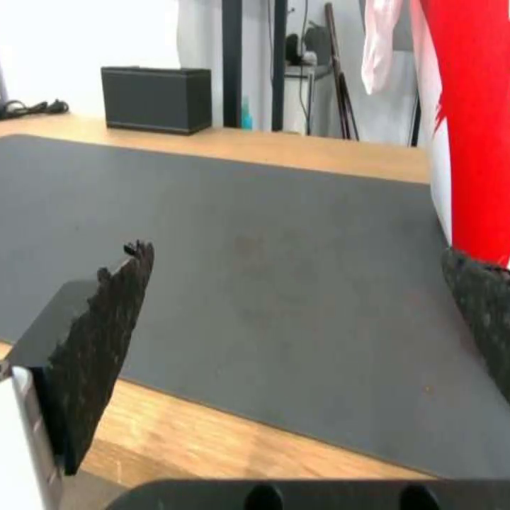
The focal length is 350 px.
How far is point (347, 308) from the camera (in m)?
0.286
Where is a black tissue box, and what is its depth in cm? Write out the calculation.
Position in the image: (150, 100)
Edge pixels: (104, 98), (210, 102)
Apparent size = √((210 - 104)² + (102 - 98)²) = 106 px
Real size ≈ 22.9 cm
Depth = focal length · real size / apparent size = 350 · 22.9 / 106 = 75.6 cm
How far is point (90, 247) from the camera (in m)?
0.349
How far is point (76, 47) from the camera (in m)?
0.867
